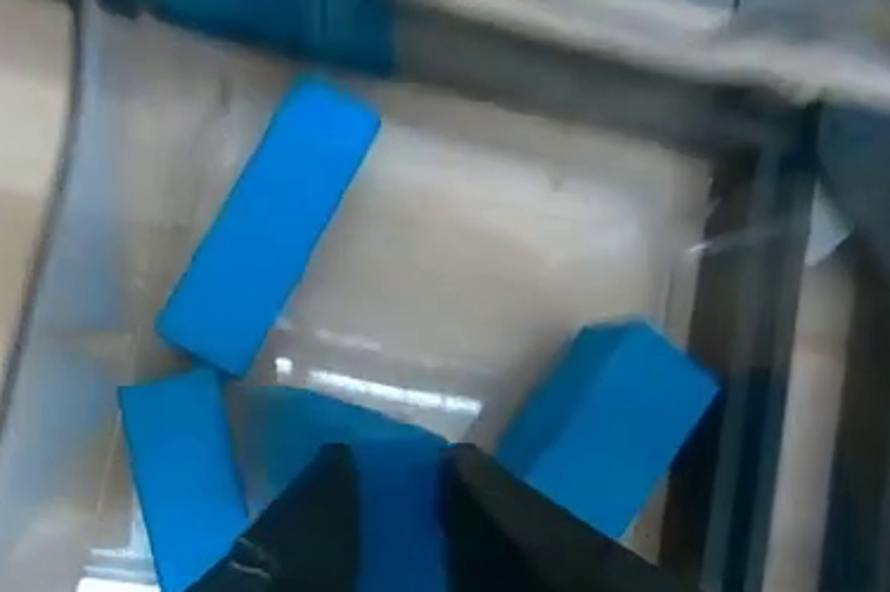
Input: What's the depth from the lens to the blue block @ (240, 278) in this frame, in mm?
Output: Somewhere near 190 mm.
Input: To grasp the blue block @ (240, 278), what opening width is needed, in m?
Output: The blue block @ (240, 278): about 0.025 m.
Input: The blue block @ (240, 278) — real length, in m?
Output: I'd put the blue block @ (240, 278) at 0.076 m.
